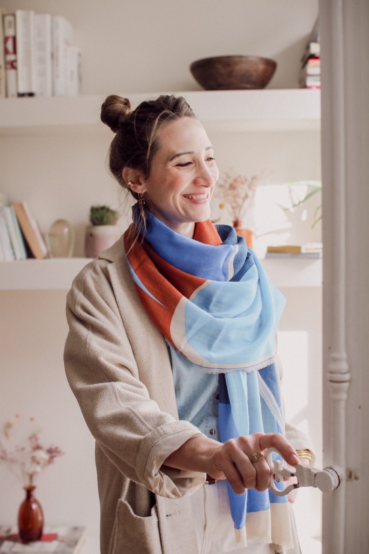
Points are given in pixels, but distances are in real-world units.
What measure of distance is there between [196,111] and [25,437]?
1.48 metres

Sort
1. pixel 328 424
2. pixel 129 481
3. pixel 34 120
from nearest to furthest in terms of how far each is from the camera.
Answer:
pixel 328 424
pixel 129 481
pixel 34 120

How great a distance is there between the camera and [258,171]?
201 cm

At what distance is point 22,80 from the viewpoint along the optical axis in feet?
5.92

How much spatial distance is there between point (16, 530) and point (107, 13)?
83.8 inches

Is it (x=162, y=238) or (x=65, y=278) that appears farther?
(x=65, y=278)

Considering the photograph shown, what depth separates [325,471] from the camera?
21.4 inches

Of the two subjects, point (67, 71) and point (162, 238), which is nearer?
point (162, 238)

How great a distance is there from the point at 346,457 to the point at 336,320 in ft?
0.51

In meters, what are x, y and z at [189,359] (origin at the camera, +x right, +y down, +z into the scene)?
(0.01, 0.14, 0.85)

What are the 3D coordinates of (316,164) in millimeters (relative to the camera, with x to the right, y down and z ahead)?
(528, -451, 2004)

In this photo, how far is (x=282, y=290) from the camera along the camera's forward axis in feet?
6.70

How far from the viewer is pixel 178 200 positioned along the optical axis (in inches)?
34.1

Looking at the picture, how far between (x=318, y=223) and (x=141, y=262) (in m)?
1.28

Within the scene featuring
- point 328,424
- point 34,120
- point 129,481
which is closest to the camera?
point 328,424

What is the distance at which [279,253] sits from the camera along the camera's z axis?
5.94 feet

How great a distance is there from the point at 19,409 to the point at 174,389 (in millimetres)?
1469

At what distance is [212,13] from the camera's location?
1.96 meters

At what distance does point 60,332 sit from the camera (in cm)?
208

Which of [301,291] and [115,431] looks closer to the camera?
[115,431]

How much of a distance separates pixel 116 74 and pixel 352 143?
64.5 inches

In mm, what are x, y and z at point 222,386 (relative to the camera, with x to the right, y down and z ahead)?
(68, 194, 892)

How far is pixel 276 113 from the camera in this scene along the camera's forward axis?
175 cm
